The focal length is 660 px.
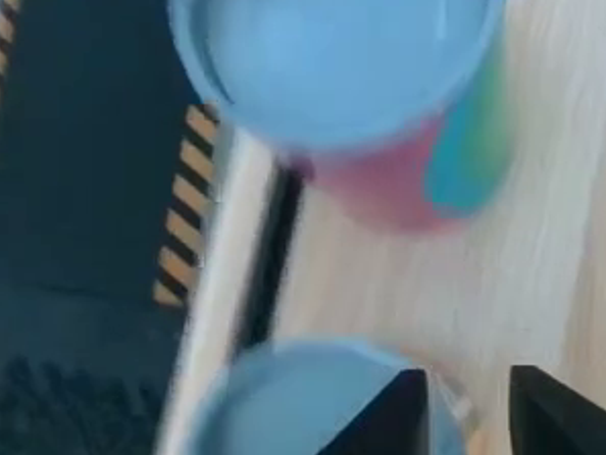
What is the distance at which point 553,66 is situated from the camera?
13.6 centimetres

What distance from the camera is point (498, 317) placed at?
134mm

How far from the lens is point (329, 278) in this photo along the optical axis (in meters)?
0.14

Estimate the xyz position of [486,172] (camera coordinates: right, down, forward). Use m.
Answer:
(0.036, -0.011, 0.126)

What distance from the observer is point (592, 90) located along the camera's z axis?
0.13 metres

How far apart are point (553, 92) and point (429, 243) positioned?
41 mm

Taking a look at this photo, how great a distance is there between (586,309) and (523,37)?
0.194 feet

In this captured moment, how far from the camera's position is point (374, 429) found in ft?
0.26

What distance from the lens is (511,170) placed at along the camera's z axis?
0.14 metres

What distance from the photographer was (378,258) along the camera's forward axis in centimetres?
14.3

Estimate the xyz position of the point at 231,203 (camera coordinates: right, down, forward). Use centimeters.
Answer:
(-1.5, -0.5, 15.3)

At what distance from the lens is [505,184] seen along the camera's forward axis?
0.14m

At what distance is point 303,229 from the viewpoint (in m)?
0.15

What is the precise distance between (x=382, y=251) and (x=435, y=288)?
0.55 inches

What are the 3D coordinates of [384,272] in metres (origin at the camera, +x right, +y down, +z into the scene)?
(0.018, 0.010, 0.142)
